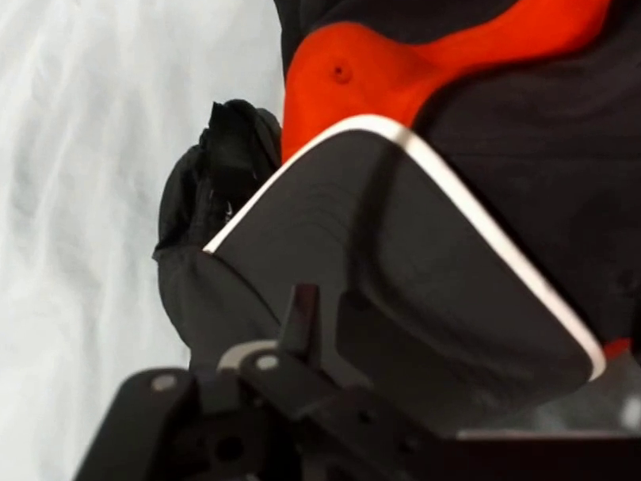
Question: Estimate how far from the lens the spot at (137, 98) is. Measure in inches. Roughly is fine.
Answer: 16 inches.

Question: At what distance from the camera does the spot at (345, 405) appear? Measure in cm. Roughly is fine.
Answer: 9 centimeters.

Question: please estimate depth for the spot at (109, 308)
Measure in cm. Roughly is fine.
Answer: 40 centimeters.

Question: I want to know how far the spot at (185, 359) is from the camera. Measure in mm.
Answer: 363 millimeters.

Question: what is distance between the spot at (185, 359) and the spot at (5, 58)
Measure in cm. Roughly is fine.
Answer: 31 centimeters.

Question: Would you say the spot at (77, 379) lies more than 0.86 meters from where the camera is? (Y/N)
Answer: N.

